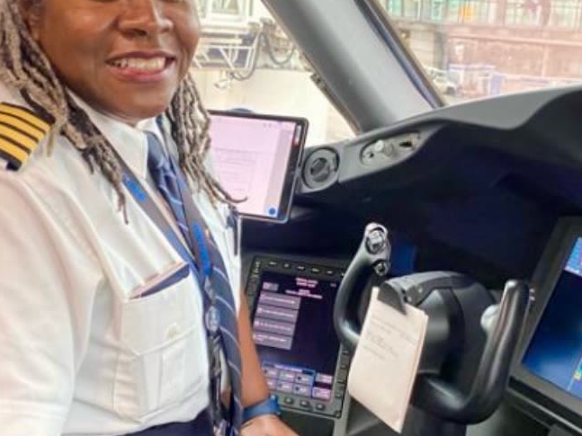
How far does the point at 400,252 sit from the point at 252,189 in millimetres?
381

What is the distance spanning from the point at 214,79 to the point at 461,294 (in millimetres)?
916

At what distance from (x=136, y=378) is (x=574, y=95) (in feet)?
2.66

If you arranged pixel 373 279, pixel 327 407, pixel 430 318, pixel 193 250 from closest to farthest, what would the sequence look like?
1. pixel 193 250
2. pixel 430 318
3. pixel 373 279
4. pixel 327 407

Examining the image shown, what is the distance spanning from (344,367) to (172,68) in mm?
1023

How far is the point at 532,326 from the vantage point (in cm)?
163

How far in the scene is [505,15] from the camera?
197cm

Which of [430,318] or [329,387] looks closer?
[430,318]

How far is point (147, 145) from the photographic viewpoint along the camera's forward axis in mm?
1124

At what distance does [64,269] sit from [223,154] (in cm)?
108

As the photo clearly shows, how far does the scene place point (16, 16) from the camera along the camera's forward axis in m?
1.00

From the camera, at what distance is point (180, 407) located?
1103 millimetres

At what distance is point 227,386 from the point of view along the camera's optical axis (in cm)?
118

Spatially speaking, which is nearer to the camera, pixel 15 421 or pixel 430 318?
pixel 15 421

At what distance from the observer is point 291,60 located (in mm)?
2294

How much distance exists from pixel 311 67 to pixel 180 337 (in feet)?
4.37

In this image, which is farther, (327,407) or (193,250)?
(327,407)

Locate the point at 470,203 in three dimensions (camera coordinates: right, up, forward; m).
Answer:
(0.38, 0.03, 1.72)

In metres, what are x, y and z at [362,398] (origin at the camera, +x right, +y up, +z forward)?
(0.12, -0.30, 1.37)

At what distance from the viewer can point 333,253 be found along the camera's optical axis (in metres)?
2.09

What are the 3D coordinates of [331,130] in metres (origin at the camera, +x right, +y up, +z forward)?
(0.11, 0.25, 2.26)

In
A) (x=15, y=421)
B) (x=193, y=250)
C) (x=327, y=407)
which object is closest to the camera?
(x=15, y=421)

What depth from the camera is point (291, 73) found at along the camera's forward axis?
7.56 ft
